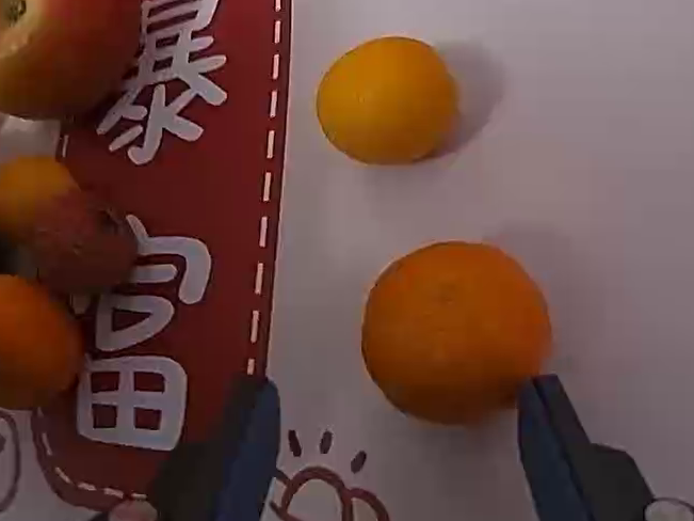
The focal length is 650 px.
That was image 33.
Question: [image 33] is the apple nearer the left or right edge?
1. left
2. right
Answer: 1.

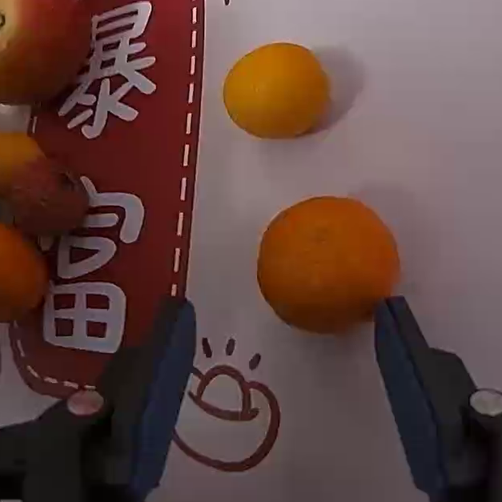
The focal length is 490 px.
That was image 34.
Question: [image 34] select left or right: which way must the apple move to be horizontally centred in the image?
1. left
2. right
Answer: 2.

